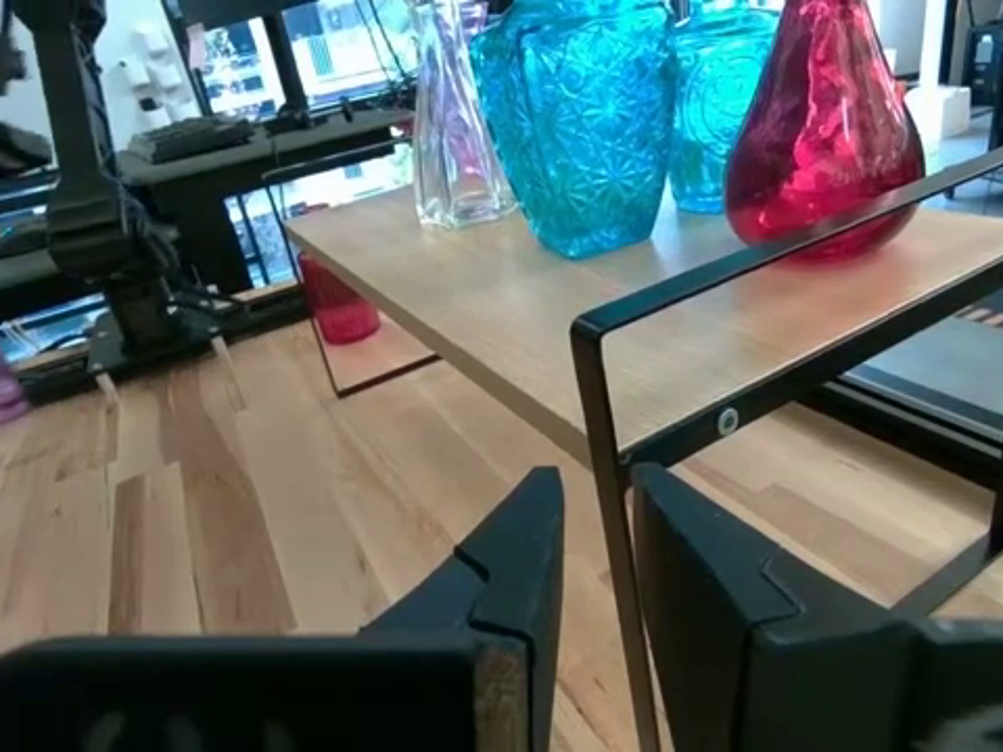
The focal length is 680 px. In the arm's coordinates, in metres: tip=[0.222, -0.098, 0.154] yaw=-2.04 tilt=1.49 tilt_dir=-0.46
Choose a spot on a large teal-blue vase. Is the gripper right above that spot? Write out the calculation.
Large teal-blue vase: pixel (573, 59)
Spot straight below the gripper: below the picture
Gap right in the picture ≈ 0.014 m
Gap up in the picture ≈ 0.191 m
Picture right, in the arm's axes = (cos(yaw), sin(yaw)) = (cos(-2.04), sin(-2.04)) = (-0.452, -0.892)
Picture up, in the arm's axes = (-sin(yaw), cos(yaw)) = (0.892, -0.452)
Move = gap right × picture right + gap up × picture up = 0.014 × (-0.452, -0.892) + 0.191 × (0.892, -0.452) = (0.164, -0.099) m
New position = tip + move = (0.222, -0.098) + (0.164, -0.099) = (0.386, -0.197) m
Distance to move = √(0.164² + (-0.099)²) = 0.192 m
Lined up (within 0.02 m)? 0.192 ≥ 0.02, so no
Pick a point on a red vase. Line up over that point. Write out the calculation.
Red vase: pixel (828, 149)
Spot straight below the gripper: below the picture
Gap right in the picture ≈ 0.093 m
Gap up in the picture ≈ 0.148 m
Picture right, in the arm's axes = (cos(yaw), sin(yaw)) = (cos(-2.04), sin(-2.04)) = (-0.452, -0.892)
Picture up, in the arm's axes = (-sin(yaw), cos(yaw)) = (0.892, -0.452)
Move = gap right × picture right + gap up × picture up = 0.093 × (-0.452, -0.892) + 0.148 × (0.892, -0.452) = (0.090, -0.150) m
New position = tip + move = (0.222, -0.098) + (0.090, -0.150) = (0.312, -0.248) m
Distance to move = √(0.090² + (-0.150)²) = 0.175 m
Lined up already (within 0.02 m)? 0.175 ≥ 0.02, so no
